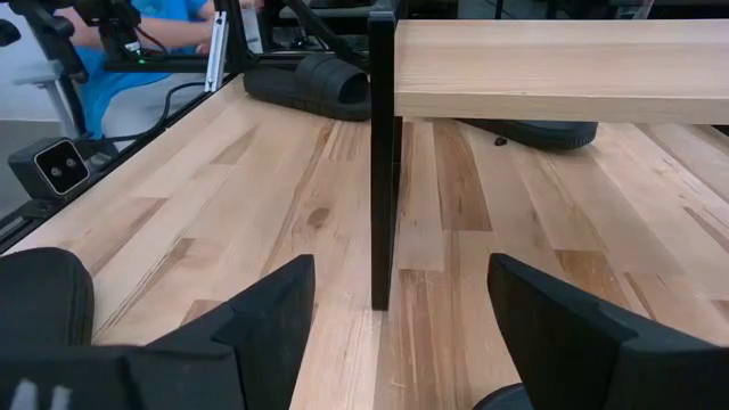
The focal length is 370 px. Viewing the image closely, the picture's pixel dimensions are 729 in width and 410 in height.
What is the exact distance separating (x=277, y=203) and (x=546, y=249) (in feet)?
0.784

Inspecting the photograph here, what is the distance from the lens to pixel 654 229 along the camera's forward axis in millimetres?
310

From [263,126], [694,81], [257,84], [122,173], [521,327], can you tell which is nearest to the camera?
[521,327]

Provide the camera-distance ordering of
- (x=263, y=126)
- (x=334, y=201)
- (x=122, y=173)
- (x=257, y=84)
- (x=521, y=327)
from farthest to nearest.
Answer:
1. (x=257, y=84)
2. (x=263, y=126)
3. (x=122, y=173)
4. (x=334, y=201)
5. (x=521, y=327)

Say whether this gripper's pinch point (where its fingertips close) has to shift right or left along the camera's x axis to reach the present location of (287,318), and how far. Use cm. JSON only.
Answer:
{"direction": "left", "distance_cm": 2.9}

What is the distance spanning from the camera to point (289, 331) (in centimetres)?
8.2

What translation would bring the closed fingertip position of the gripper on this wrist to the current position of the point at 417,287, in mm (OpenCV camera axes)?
(22, 41, 154)

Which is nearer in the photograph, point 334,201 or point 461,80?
point 461,80

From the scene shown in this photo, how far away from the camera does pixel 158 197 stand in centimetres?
36.1

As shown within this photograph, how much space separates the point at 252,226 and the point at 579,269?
10.49 inches

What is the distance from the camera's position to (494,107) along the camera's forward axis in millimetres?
165

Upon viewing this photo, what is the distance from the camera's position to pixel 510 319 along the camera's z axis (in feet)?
0.301

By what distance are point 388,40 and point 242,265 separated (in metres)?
0.205

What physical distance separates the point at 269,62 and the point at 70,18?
15.14 inches

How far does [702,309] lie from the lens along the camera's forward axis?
0.801 feet

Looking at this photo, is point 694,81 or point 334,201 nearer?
point 694,81

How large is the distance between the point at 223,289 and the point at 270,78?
1.321ft

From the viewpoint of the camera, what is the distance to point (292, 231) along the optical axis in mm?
316

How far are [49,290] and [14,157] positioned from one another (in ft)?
0.607

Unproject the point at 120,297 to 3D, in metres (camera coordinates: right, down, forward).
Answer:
(-0.179, 0.066, 0.259)

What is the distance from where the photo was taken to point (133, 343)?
229 mm

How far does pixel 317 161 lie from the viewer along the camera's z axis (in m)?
0.416

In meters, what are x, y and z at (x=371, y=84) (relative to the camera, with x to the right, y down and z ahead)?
(0.000, -0.053, 0.164)

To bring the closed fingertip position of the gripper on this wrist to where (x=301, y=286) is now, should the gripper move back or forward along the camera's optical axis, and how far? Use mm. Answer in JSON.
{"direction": "back", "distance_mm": 20}

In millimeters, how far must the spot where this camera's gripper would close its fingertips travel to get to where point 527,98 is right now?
101

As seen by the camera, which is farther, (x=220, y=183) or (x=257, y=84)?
(x=257, y=84)

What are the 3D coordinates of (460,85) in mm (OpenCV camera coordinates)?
(41, -55, 171)
